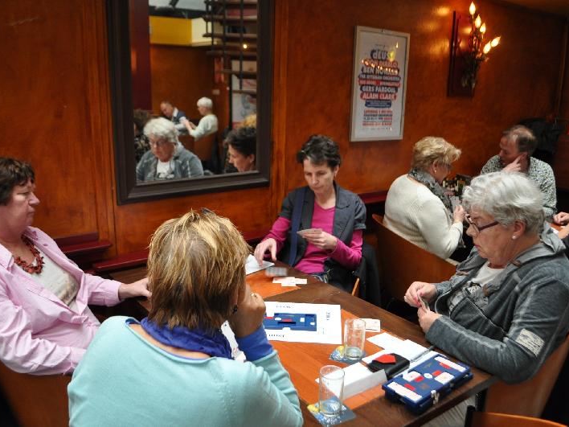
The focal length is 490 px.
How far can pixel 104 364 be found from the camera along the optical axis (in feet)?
3.55

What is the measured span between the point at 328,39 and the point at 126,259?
201 cm

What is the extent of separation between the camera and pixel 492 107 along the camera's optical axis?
200 inches

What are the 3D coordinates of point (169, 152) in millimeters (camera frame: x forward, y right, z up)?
(3070, -715, 381)

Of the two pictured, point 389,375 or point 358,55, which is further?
point 358,55

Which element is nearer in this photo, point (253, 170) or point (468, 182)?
point (253, 170)

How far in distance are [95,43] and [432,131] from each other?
303cm

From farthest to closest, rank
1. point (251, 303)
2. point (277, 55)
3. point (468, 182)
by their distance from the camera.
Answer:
point (468, 182), point (277, 55), point (251, 303)

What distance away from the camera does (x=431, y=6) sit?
4115 millimetres

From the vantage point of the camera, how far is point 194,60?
4307 millimetres

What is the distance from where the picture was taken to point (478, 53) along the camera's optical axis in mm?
4563

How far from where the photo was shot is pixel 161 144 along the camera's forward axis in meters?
3.06

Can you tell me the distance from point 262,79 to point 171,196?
0.96m

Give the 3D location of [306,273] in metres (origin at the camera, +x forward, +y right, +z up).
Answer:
(2.83, 0.13, -0.34)

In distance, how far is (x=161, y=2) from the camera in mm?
3811

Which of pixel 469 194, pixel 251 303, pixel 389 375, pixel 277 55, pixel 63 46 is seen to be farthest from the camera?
pixel 277 55

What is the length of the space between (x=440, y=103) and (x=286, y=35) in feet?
6.26

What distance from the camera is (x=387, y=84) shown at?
3915mm

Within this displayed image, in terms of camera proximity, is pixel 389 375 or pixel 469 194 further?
pixel 469 194

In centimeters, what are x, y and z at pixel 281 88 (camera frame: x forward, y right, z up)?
(321, -2, 82)

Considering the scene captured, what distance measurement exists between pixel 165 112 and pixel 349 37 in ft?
4.73

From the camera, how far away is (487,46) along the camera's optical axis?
4.64 meters

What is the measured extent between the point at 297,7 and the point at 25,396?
2649 millimetres
